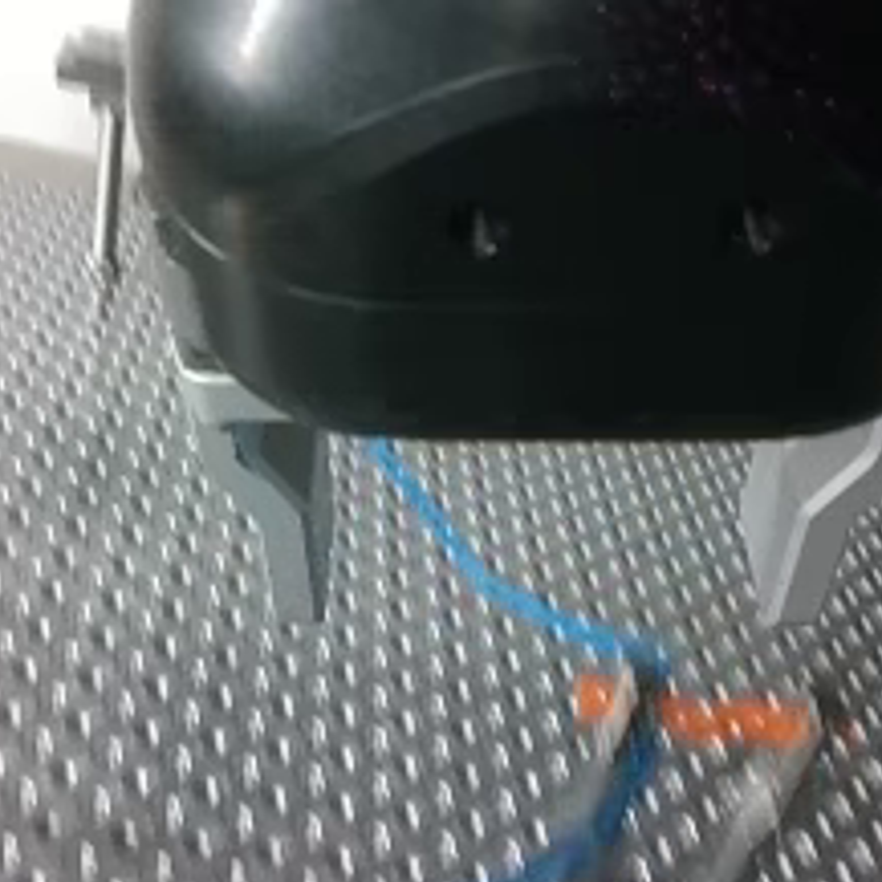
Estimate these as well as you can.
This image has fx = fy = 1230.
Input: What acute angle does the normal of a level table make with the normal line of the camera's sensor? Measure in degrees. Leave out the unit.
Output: 62
